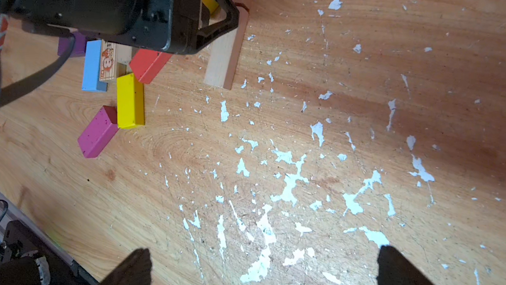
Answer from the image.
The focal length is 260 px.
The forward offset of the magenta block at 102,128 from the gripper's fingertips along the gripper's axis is 21 cm.
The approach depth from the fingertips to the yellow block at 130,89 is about 22 cm.
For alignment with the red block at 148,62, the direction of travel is left.
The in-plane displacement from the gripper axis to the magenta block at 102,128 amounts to 20 cm left and 7 cm down.
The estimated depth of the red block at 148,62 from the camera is 29 cm.
